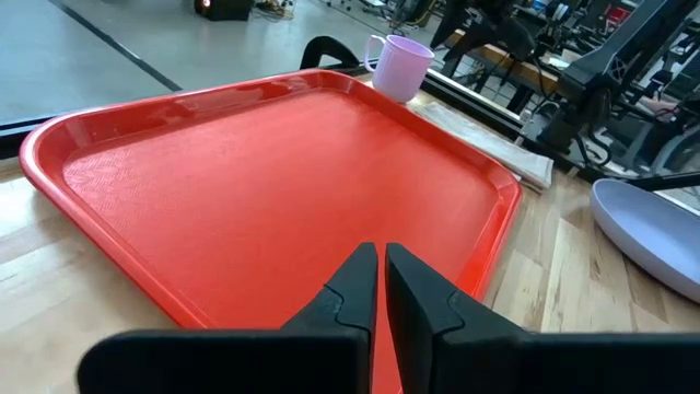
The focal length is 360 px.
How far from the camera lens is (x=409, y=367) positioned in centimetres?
7.7

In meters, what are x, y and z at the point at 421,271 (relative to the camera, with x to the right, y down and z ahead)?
(0.016, 0.017, 0.084)

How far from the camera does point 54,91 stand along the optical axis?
1718 millimetres

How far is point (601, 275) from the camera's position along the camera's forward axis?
0.416m

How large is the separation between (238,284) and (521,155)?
51.5cm

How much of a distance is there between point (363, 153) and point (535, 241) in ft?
0.770

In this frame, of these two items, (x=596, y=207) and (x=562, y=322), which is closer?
(x=562, y=322)

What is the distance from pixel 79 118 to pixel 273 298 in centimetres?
22.4

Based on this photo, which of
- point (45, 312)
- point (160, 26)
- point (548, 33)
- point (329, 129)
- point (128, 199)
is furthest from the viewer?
point (160, 26)

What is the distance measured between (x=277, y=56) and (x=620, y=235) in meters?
2.968

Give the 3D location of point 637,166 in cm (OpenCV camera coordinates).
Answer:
(56.0, -6.5, 68.9)

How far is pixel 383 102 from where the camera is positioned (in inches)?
22.09

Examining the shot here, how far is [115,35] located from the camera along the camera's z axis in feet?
7.662

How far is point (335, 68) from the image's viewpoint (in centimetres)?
61.8

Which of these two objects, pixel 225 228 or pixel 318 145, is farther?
pixel 318 145

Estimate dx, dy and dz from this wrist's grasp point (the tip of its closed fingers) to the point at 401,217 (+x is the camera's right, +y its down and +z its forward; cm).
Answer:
(4.2, -0.1, 26.3)

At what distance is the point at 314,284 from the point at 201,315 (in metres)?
0.083

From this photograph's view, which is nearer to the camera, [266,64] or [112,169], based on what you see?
[112,169]

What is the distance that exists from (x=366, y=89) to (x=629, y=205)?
465 millimetres

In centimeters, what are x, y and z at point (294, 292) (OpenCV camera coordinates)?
(-4.2, 6.8, 26.0)

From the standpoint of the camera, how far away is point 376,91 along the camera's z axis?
1.860 feet

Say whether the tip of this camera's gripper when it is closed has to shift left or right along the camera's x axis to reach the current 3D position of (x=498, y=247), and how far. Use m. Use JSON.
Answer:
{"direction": "right", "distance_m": 0.135}

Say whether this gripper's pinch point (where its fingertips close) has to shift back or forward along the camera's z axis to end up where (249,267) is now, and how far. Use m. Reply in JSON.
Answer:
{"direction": "forward", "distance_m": 0.154}

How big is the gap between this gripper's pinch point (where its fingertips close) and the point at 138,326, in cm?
17.7

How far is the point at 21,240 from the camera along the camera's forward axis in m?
0.224

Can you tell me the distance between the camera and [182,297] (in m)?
0.224

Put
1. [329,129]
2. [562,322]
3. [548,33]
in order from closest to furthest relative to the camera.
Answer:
[562,322]
[329,129]
[548,33]
